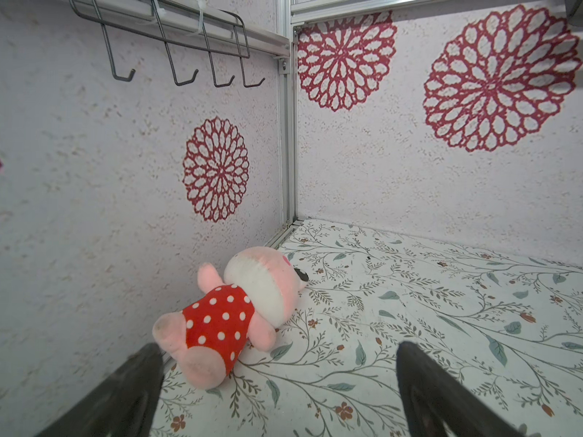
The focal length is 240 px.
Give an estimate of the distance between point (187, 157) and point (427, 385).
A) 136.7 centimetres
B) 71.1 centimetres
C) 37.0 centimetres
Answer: C)
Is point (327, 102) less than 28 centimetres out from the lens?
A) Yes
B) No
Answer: B)
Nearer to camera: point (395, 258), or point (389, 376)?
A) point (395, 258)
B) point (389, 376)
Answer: B)
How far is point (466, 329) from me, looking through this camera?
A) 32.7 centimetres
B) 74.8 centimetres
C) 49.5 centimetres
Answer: A)
